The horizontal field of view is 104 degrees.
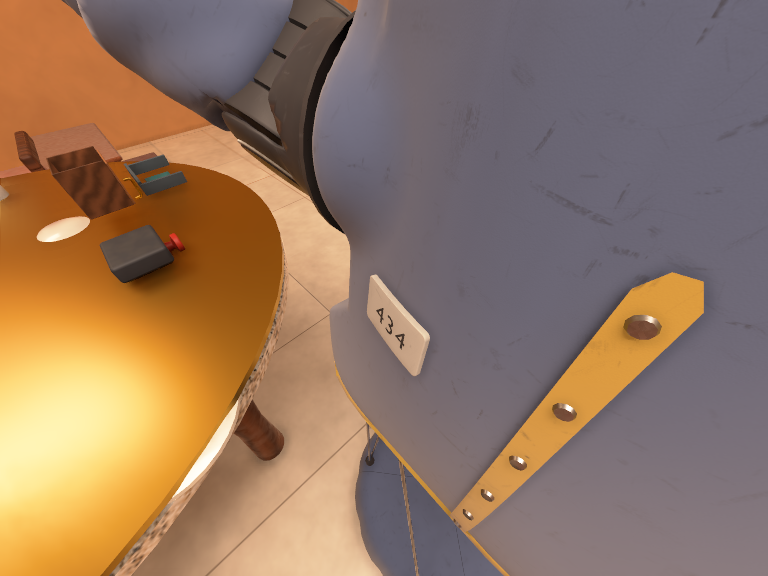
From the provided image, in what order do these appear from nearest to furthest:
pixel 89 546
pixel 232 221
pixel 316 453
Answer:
pixel 89 546, pixel 232 221, pixel 316 453

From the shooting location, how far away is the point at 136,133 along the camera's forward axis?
3.228m

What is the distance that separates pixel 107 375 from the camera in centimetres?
51.1

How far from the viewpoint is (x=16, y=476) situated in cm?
41.0

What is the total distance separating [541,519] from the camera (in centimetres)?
18.9

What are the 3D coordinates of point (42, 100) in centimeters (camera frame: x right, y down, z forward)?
(-304.7, -167.3, 268.9)

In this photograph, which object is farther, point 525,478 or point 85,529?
point 85,529

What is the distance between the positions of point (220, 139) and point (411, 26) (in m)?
3.963

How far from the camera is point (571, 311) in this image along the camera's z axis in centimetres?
11.6

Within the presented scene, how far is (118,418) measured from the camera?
46.0 centimetres

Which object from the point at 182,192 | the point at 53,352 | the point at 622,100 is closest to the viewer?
the point at 622,100

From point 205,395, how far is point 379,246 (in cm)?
44.4

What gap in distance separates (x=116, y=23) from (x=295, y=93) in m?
0.144

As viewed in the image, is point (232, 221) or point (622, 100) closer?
point (622, 100)

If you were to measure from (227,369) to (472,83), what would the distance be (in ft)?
1.782

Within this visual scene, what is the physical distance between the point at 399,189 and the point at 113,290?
0.770m

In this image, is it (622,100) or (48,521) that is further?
(48,521)

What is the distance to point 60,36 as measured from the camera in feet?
8.462

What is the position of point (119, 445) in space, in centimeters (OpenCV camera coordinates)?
(-38.0, 22.6, 43.3)

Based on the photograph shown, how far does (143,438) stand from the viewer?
0.439 meters

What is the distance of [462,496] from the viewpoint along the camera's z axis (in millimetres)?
238

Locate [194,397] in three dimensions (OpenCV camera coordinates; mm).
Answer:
(-301, 174, 479)

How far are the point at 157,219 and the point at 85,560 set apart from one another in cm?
76.1
